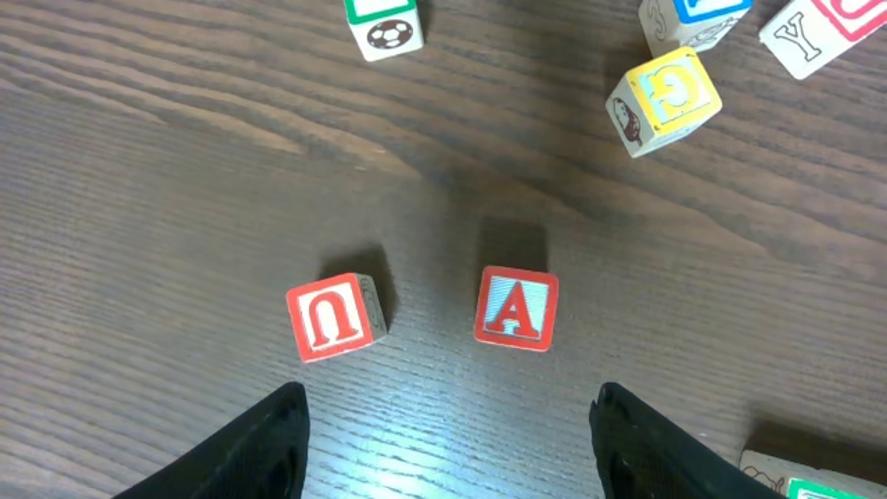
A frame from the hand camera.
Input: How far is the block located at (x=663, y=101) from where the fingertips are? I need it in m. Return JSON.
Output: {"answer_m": 0.15}
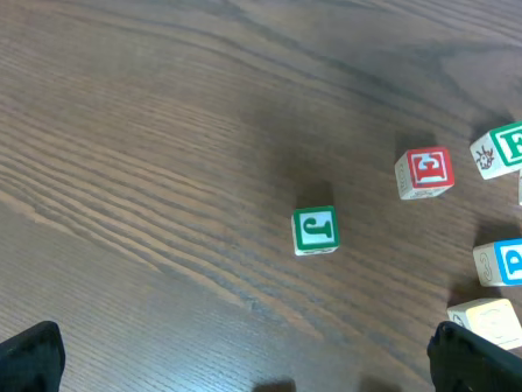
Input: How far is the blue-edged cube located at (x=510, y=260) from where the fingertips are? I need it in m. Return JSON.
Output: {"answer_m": 0.24}
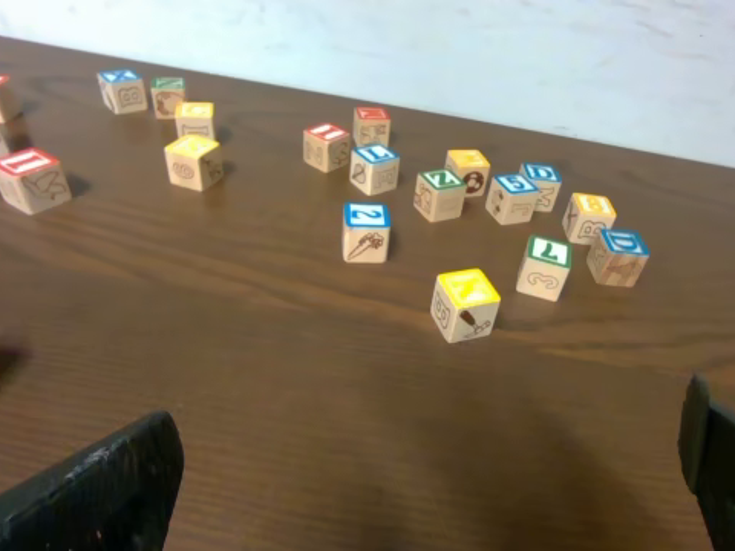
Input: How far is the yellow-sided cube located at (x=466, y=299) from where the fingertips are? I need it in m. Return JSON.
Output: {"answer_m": 0.20}
